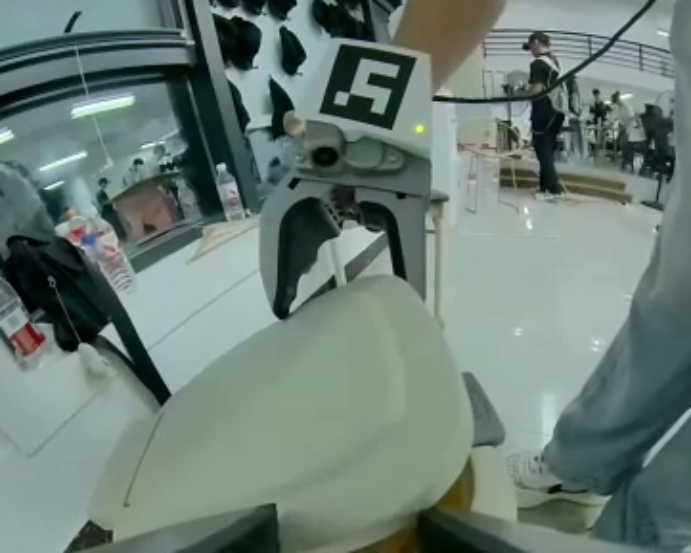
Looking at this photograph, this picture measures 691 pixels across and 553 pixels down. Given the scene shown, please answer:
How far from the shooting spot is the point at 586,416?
338 millimetres

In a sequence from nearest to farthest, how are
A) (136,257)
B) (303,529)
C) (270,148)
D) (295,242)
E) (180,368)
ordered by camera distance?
(303,529), (295,242), (180,368), (136,257), (270,148)

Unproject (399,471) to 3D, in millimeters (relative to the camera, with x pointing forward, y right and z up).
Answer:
(93, 22, -74)

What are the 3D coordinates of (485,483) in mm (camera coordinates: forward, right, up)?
(126, 83, -113)

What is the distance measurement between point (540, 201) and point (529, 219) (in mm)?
671

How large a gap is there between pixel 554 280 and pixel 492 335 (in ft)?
2.006

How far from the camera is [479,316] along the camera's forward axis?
1013 millimetres

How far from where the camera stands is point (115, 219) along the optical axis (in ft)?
2.793

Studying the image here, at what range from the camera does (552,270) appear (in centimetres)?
131.2

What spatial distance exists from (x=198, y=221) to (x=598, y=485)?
134.7cm

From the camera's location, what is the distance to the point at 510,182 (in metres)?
2.968

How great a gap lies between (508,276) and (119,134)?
1625 mm

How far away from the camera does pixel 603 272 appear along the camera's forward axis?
50.63 inches

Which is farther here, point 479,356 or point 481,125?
point 481,125

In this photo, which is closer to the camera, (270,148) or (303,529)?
(303,529)

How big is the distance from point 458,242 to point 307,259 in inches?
62.31

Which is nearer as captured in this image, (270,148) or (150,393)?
(150,393)

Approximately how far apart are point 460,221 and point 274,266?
203.1 centimetres

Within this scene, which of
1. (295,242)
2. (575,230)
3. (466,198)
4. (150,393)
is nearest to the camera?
(295,242)

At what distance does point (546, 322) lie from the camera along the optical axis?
3.141 feet

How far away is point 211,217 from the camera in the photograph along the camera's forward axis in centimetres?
107.2

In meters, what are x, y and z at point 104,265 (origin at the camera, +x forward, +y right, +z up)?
(0.573, -0.556, 0.061)

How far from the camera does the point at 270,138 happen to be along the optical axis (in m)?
1.459
